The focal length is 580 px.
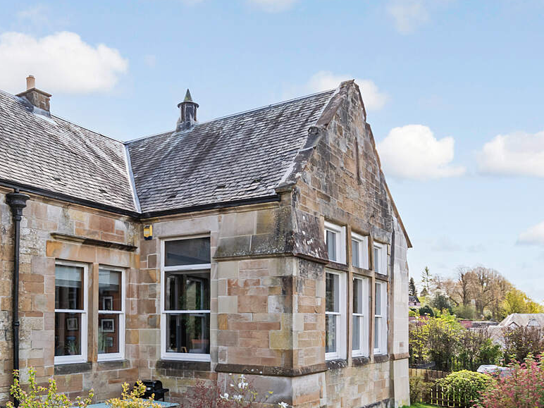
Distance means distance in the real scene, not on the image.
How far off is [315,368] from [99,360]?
440 centimetres

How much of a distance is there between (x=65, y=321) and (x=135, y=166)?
18.9 ft

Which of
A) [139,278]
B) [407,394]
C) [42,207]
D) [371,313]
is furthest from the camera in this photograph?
[407,394]

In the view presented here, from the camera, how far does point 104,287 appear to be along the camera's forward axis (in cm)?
1194

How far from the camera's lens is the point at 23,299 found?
9732mm

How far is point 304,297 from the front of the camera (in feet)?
37.3

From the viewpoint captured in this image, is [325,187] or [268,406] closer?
[268,406]

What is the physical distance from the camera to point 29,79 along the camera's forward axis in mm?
14730

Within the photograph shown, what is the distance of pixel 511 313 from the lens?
61.3 metres

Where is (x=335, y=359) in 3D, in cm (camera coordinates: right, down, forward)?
(136, 348, 1305)

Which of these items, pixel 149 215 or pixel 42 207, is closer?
pixel 42 207

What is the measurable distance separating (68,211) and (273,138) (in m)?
4.95

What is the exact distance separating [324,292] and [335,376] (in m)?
2.02

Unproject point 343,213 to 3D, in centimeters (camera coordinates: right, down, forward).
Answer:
(159, 24, 1389)

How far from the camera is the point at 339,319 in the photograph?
13.6 meters

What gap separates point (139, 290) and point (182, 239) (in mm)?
1561

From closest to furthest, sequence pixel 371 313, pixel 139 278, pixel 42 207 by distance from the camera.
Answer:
1. pixel 42 207
2. pixel 139 278
3. pixel 371 313

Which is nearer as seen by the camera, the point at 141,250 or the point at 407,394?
the point at 141,250

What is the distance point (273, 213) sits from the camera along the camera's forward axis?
11334 millimetres

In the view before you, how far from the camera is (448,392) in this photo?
2021cm

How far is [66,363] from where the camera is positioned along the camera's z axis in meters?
10.6

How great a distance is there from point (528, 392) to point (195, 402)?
234 inches

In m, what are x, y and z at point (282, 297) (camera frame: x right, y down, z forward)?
(0.15, 1.78, 10.98)
